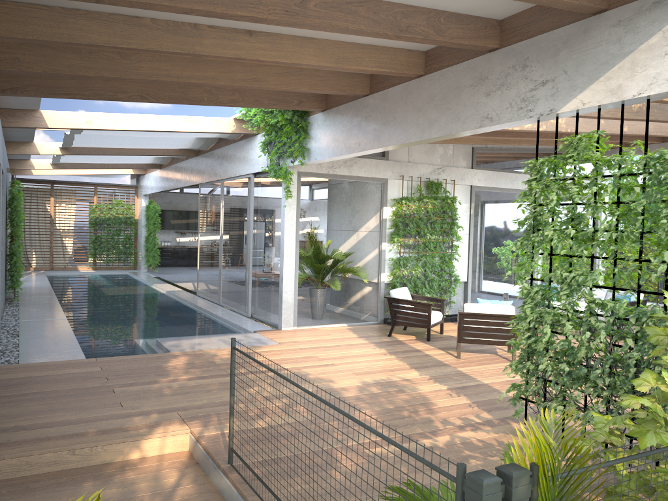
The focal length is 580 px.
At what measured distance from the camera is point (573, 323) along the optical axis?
15.1 ft

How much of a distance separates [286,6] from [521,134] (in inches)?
271

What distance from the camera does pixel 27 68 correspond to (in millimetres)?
5483

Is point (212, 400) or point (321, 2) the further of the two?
point (212, 400)

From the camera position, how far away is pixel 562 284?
15.4 ft

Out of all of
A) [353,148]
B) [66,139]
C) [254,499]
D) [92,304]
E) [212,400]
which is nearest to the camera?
[254,499]

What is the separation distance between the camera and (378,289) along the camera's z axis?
1058cm

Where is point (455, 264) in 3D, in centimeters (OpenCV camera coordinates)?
(239, 28, 1138)

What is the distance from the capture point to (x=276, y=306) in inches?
396

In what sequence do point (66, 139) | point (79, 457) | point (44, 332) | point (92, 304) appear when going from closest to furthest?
1. point (79, 457)
2. point (44, 332)
3. point (66, 139)
4. point (92, 304)

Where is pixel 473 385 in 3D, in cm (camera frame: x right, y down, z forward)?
(157, 152, 651)

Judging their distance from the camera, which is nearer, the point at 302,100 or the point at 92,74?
the point at 92,74

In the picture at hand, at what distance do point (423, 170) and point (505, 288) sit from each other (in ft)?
10.6

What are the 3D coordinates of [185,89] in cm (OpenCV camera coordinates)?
(-189, -206, 736)

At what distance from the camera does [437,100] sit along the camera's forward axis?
19.9ft

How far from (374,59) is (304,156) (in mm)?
2920

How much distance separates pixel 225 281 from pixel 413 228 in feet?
14.0

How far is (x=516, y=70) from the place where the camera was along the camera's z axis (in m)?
5.11

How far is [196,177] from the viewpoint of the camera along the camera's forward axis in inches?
565

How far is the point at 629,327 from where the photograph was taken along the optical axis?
13.6ft

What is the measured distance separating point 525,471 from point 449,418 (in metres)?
3.49

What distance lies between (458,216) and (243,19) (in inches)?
309

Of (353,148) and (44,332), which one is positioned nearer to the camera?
(353,148)
